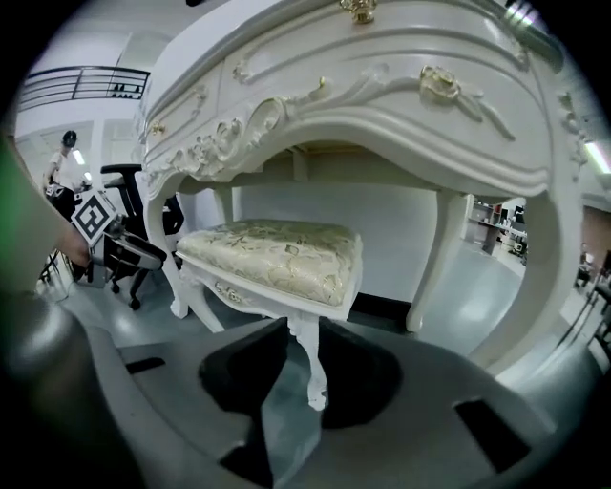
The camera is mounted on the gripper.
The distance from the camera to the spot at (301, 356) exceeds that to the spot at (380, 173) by 2.4 inches.
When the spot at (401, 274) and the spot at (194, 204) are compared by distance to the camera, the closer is the spot at (401, 274).
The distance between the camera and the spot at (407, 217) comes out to 16.7 inches.
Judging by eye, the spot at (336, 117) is 3.4 inches from the camera.
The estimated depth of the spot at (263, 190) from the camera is 24.2 inches.
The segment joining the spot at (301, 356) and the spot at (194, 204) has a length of 44.9 inches.
